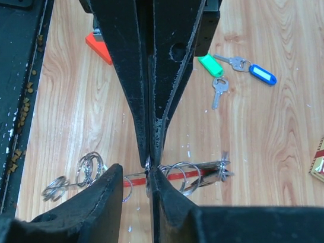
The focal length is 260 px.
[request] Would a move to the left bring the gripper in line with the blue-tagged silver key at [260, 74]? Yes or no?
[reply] no
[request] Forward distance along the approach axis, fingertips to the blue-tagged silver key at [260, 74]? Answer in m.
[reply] About 0.251 m, forward only.
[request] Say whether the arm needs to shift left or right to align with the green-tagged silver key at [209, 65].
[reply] Hmm, right.
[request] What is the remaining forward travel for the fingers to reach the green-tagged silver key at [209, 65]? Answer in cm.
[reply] It's 25.4 cm.
